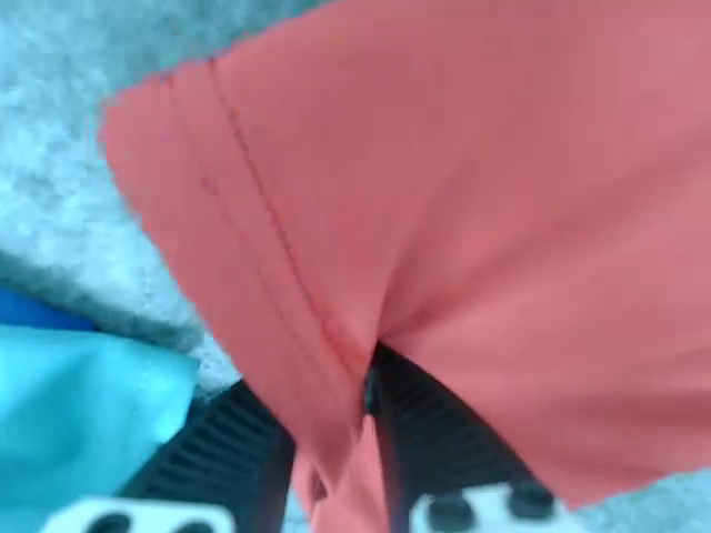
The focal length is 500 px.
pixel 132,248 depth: 9.2 cm
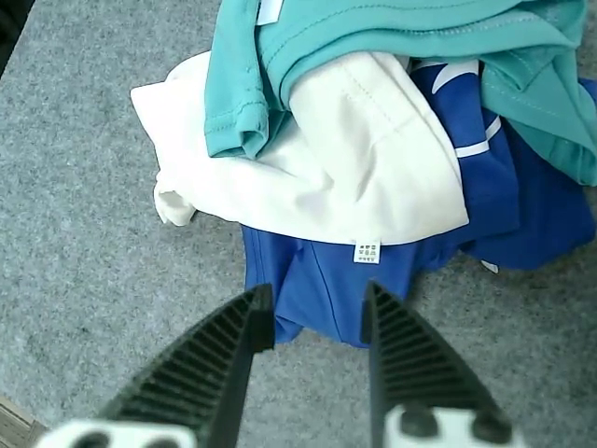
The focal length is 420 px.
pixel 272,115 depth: 20.7 cm
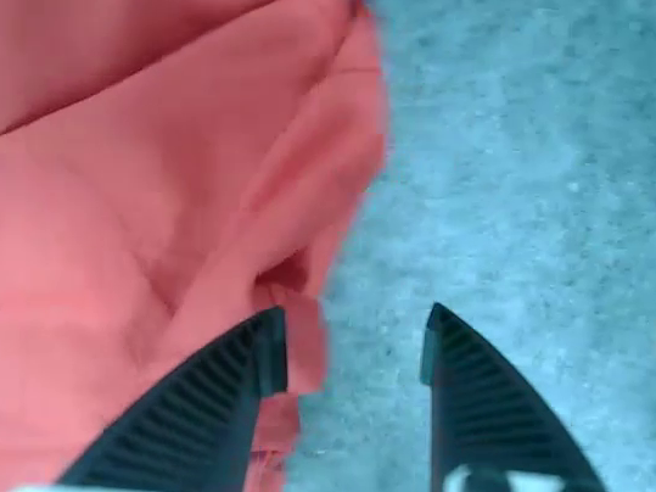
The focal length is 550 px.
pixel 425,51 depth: 16.4 cm
